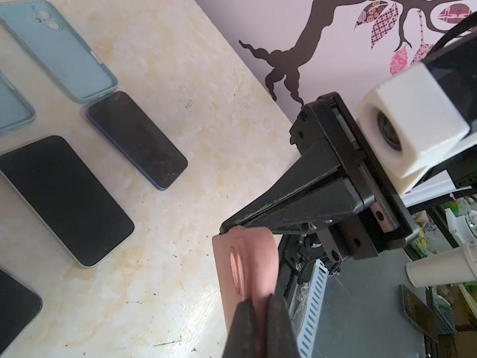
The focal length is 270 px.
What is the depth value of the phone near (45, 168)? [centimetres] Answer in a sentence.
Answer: The depth is 30.7 centimeters.
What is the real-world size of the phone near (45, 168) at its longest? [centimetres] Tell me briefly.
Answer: close to 14.5 centimeters
